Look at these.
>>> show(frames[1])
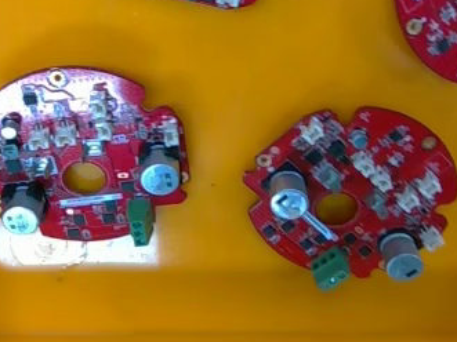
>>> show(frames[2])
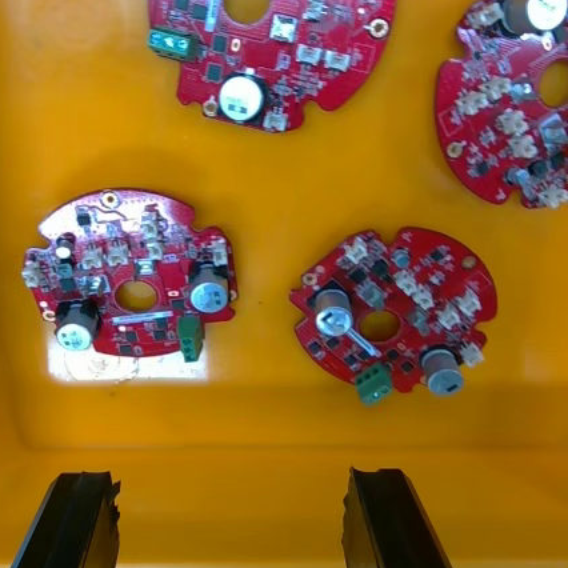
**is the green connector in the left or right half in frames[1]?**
right

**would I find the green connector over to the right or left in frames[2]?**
right

